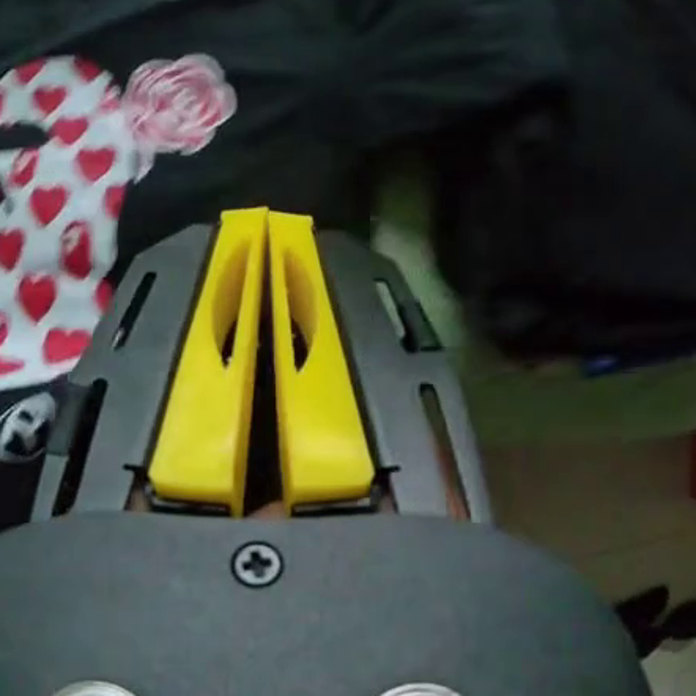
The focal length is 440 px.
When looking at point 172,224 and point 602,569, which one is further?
point 602,569

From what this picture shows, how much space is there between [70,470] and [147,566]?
24 mm

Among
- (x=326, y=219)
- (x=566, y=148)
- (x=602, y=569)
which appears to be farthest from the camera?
(x=602, y=569)

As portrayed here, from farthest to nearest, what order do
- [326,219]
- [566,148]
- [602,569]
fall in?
[602,569] > [326,219] > [566,148]

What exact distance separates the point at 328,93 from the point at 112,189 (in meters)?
0.17

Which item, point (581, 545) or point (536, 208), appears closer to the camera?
point (536, 208)

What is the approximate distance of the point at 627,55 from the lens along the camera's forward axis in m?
0.22

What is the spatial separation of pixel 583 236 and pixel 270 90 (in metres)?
0.24

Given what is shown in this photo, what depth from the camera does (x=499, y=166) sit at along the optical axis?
21.2 cm

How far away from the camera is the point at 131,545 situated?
5.1 cm

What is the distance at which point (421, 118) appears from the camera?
22.3cm

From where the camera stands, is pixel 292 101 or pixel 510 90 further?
pixel 292 101

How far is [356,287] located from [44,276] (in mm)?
270

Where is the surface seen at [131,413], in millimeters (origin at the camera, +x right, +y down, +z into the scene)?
(-35, 12, 68)

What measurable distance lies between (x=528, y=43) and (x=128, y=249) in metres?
0.29

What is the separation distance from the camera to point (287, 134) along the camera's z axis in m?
0.27

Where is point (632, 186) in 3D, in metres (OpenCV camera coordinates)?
(0.157, -0.075, 0.203)

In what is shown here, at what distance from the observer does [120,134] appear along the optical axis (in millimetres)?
273

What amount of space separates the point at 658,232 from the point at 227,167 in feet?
0.88

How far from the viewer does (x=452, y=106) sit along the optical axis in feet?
0.70

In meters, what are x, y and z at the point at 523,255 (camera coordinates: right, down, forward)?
(0.084, -0.040, 0.200)

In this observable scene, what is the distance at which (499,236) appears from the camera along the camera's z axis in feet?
0.70

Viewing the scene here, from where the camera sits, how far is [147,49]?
0.28 m
